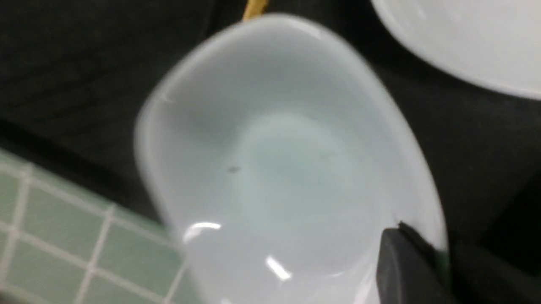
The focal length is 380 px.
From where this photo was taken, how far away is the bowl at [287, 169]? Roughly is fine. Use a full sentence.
The scene depth at the bowl at [287, 169] is 0.17 m.
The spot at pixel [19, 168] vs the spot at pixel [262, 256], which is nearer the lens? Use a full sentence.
Depth-wise, of the spot at pixel [19, 168] and the spot at pixel [262, 256], the nearer is the spot at pixel [262, 256].
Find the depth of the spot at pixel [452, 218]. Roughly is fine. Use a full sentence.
The z-distance from the camera to the spot at pixel [452, 218] is 0.19 m.
